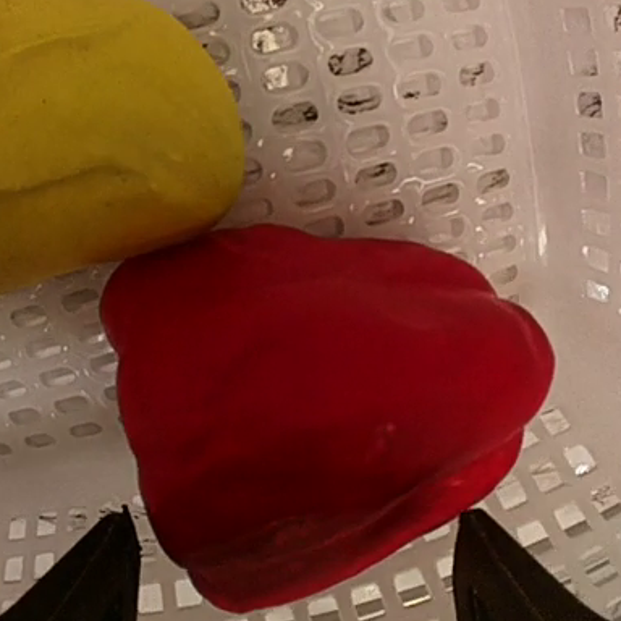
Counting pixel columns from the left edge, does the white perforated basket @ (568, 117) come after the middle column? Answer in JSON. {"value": "yes"}
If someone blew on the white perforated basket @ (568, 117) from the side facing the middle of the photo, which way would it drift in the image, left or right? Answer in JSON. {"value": "right"}
